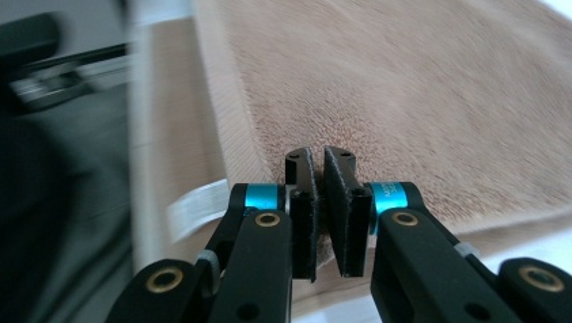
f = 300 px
So how far away from us is the spot at (491, 30) in this picture? [m]

0.257 metres.

Report the depth value at the spot at (46, 49). [m]

0.360 metres.

So how far away from us is the spot at (260, 106) in this picture? [m]

0.187 metres.

